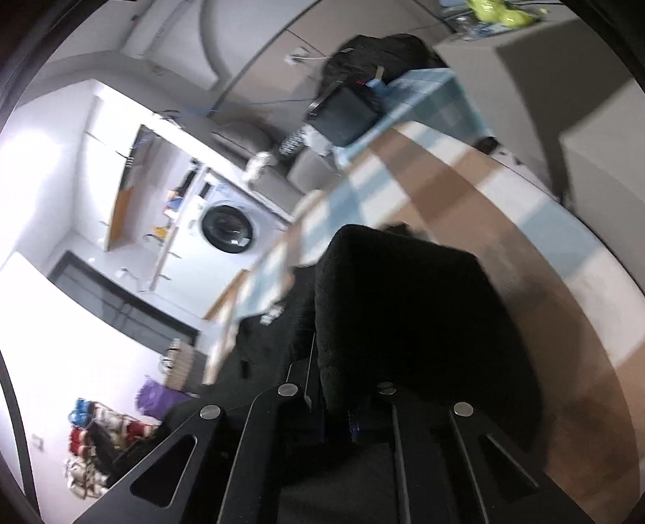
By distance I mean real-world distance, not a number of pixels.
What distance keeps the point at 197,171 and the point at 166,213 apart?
689 mm

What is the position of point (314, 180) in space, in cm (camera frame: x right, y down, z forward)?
(-5.6, -53.5, 156.6)

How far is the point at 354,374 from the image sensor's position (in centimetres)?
8.0

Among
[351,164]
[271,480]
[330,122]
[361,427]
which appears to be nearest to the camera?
[271,480]

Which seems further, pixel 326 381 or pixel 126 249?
pixel 126 249

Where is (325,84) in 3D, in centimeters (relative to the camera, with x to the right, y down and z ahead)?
(0.9, -126.0, 143.4)

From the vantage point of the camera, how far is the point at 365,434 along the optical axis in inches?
2.40

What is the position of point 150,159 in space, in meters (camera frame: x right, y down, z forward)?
(-1.967, -1.204, 2.168)

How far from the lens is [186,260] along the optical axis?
2433 millimetres

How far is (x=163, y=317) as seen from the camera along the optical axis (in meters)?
2.780

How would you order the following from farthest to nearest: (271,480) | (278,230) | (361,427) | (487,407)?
(278,230), (487,407), (361,427), (271,480)

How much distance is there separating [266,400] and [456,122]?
0.928 meters

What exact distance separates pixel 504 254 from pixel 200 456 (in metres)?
0.195

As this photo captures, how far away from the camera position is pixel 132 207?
2514 millimetres

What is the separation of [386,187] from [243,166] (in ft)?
6.019

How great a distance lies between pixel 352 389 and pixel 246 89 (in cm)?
260.3

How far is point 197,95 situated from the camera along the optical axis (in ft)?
6.157

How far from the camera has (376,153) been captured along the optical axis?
0.407 metres

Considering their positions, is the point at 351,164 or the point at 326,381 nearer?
the point at 326,381

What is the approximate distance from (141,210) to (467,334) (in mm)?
3497

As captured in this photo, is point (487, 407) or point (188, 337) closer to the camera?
point (487, 407)

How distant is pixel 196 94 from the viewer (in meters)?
1.871

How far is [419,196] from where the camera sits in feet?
0.820
